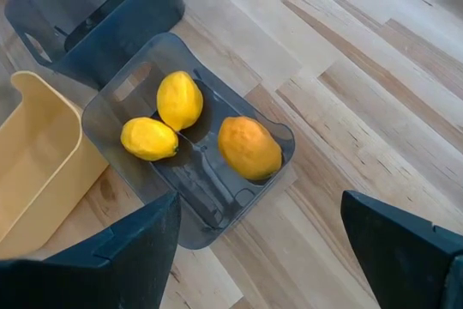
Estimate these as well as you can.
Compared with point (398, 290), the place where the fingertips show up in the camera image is higher.
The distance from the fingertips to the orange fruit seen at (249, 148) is 6 in.
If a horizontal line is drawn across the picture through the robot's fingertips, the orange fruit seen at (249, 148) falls above it.
